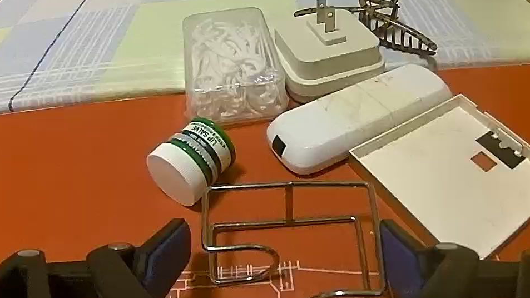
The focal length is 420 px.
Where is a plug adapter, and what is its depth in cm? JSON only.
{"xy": [329, 50], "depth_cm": 24.2}
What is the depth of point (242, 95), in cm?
22.9
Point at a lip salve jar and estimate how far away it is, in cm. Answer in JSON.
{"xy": [193, 162], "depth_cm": 18.0}
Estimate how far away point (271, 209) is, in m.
0.191
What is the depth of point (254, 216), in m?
0.189
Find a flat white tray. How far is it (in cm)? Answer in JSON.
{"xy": [451, 184], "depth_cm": 19.4}
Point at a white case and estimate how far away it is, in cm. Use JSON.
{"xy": [351, 123], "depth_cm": 21.2}
